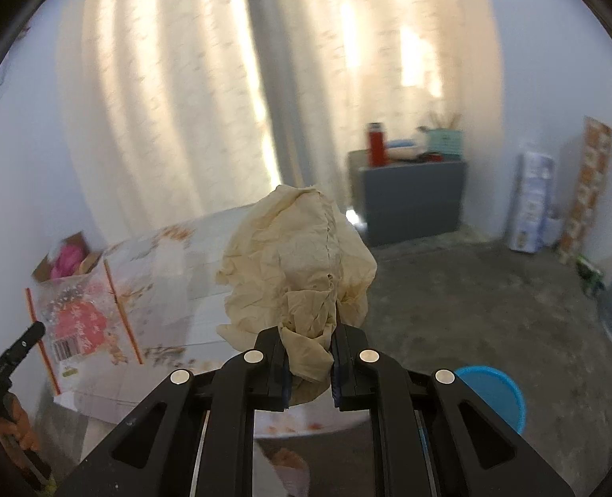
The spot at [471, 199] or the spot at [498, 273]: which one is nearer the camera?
spot at [498, 273]

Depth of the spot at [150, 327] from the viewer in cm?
34.6

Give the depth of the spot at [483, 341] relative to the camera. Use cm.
60.3

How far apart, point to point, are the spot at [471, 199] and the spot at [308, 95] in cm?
97.8

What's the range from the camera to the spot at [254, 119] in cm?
105.9

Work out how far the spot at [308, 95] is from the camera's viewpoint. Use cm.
93.4

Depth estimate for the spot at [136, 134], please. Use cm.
100.8

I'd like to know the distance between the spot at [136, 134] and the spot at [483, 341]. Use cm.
183.6

